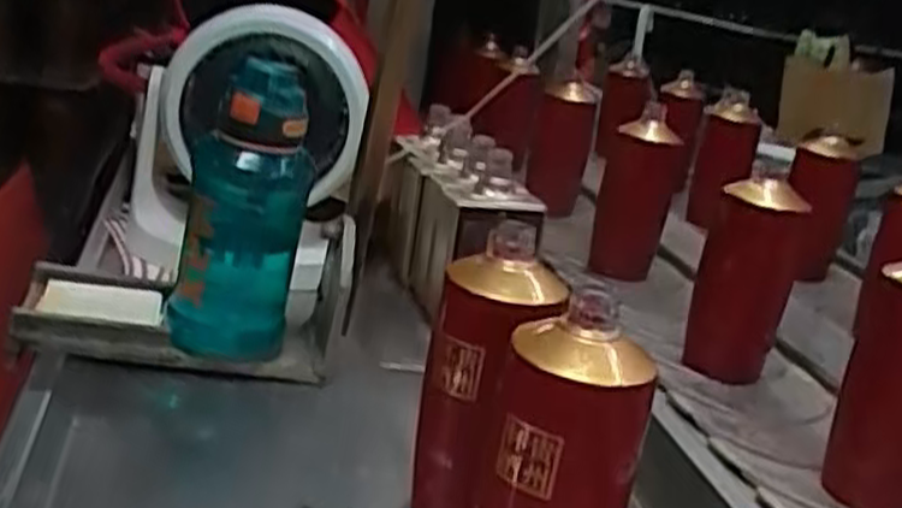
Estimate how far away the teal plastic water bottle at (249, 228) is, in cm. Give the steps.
Endpoints: (271, 60), (220, 358)
True size ≈ 23.2 cm
Size in the image = sqrt((271 - 220)^2 + (358 - 60)^2) = 302 px
Focal length ≈ 950 px
Distance = focal length * true size / size in the image = 950 * 23.2 / 302 = 73.0 cm
